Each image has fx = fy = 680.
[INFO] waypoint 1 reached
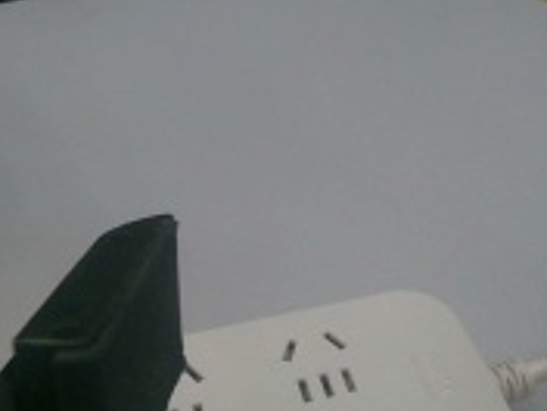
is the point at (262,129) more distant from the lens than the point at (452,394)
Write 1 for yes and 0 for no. 1
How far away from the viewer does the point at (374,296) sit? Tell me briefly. About 8.3 inches.
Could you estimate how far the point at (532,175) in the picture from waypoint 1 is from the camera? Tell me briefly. I'd say 12.1 inches.
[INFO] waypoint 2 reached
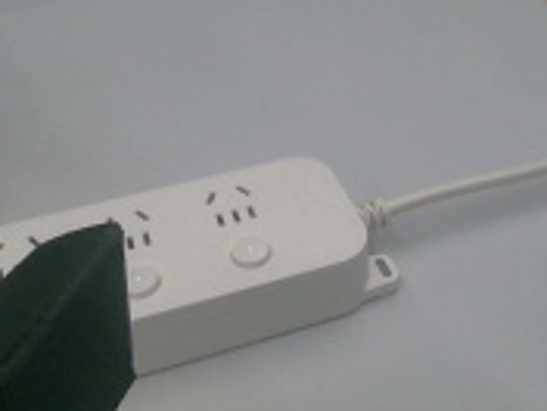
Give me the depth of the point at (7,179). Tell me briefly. The depth is 13.7 inches.
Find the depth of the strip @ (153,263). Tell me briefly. I'd say 10.0 inches.
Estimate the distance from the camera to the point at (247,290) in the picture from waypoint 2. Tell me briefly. Maybe 9.5 inches.
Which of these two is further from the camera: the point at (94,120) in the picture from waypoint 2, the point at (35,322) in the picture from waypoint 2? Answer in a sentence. The more distant is the point at (94,120) in the picture from waypoint 2.
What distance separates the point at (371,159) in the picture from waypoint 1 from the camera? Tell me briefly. About 12.6 inches from the camera.
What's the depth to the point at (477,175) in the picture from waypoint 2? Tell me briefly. I'd say 11.8 inches.
